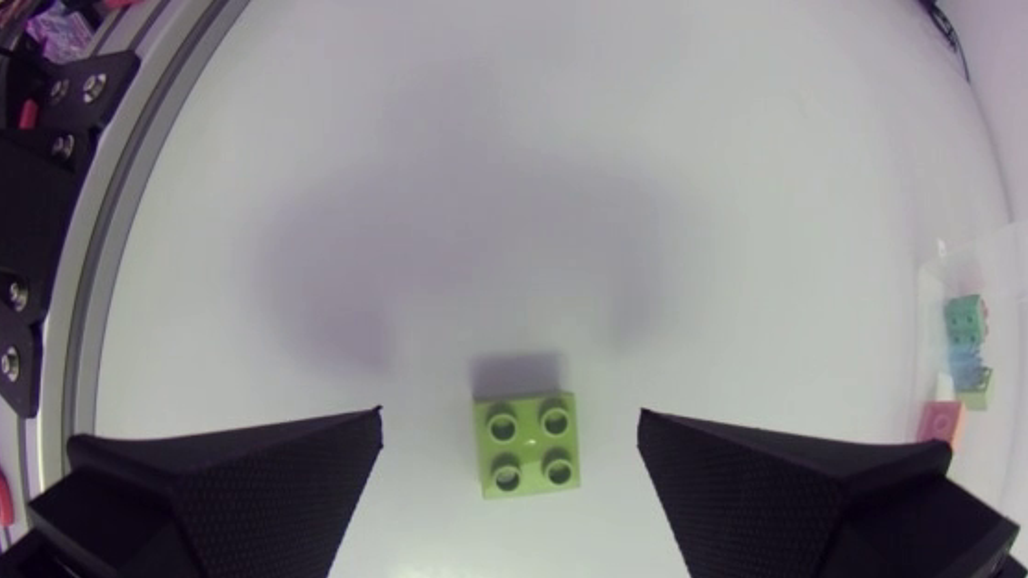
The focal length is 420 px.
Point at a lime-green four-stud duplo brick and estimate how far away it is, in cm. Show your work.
Position in the image: (530, 447)
Edge pixels: (478, 448), (576, 436)
Size in pixels = sqrt((576 - 478)^2 + (448 - 436)^2) = 99 px
Real size ≈ 3.1 cm
Distance = focal length * real size / size in pixels = 420 * 3.1 / 99 = 13.2 cm
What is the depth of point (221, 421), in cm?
13.0
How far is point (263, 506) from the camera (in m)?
0.053
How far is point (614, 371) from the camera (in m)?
0.152
